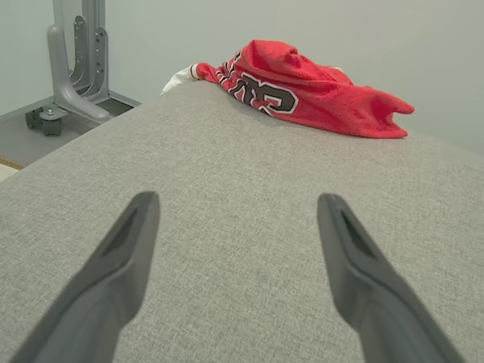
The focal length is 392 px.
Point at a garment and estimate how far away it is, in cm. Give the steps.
Pixel: (303, 93)
Edge pixels: (283, 120), (300, 53)
Span in pixels = sqrt((300 - 283)^2 + (120 - 53)^2) = 69 px
Real span ≈ 7.4 cm
Distance = focal length * real span / span in pixels = 392 * 7.4 / 69 = 42.0 cm
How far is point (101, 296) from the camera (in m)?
0.072
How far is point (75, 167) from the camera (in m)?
0.317
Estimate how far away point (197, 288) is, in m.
0.231
